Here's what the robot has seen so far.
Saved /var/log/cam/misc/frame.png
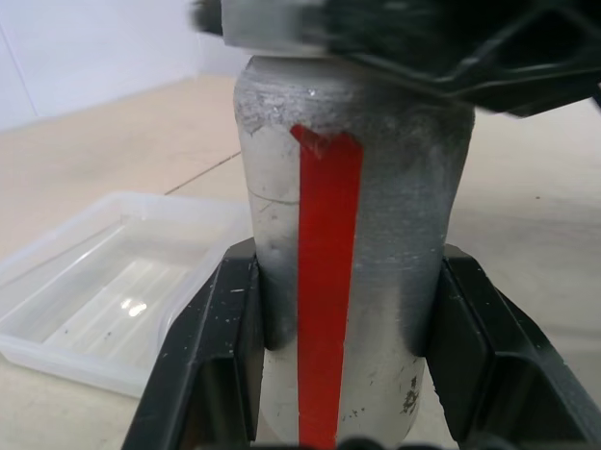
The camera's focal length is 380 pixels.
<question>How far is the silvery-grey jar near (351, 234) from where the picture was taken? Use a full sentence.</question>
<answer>The range from the camera to the silvery-grey jar near (351, 234) is 0.064 m.</answer>
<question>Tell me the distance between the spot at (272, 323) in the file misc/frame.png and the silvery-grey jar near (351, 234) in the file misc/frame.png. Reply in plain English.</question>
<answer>Straight-line distance, the spot at (272, 323) in the file misc/frame.png to the silvery-grey jar near (351, 234) in the file misc/frame.png: 0.031 m.</answer>
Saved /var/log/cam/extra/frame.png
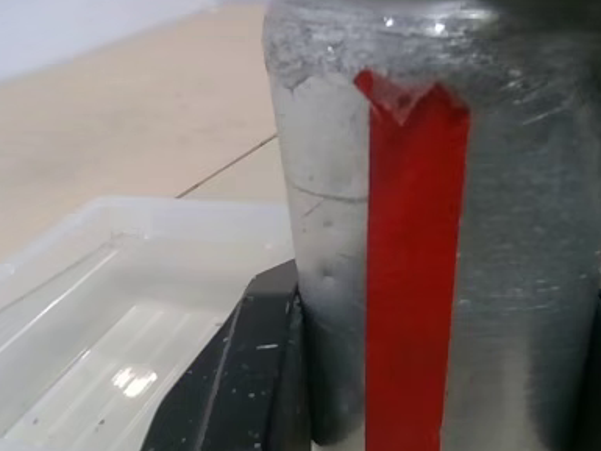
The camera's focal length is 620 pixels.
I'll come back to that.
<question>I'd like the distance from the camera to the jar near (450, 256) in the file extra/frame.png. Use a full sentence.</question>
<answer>The distance between the lens and the jar near (450, 256) in the file extra/frame.png is 0.062 m.</answer>
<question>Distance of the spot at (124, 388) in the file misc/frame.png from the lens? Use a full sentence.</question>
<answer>The spot at (124, 388) in the file misc/frame.png sits 0.164 m from the camera.</answer>
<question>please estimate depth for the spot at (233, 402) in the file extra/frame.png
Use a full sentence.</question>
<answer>Seen from the camera, the spot at (233, 402) in the file extra/frame.png lies at a depth of 0.066 m.</answer>
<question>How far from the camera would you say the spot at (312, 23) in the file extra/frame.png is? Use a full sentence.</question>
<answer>The estimated depth of the spot at (312, 23) in the file extra/frame.png from the camera is 0.063 m.</answer>
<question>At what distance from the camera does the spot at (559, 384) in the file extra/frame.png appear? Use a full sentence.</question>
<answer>Along the camera's viewing axis, the spot at (559, 384) in the file extra/frame.png is 0.073 m out.</answer>
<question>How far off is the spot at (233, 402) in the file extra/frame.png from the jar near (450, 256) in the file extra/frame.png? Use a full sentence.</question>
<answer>In the real scene, the jar near (450, 256) in the file extra/frame.png and the spot at (233, 402) in the file extra/frame.png are separated by 0.028 m, point to point.</answer>
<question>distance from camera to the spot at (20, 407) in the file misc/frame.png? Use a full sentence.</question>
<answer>The depth of the spot at (20, 407) in the file misc/frame.png is 0.164 m.</answer>
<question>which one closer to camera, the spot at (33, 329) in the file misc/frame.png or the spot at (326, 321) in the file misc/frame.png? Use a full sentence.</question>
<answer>In the depth comparison of the spot at (33, 329) in the file misc/frame.png and the spot at (326, 321) in the file misc/frame.png, the closer one is the spot at (326, 321) in the file misc/frame.png.</answer>
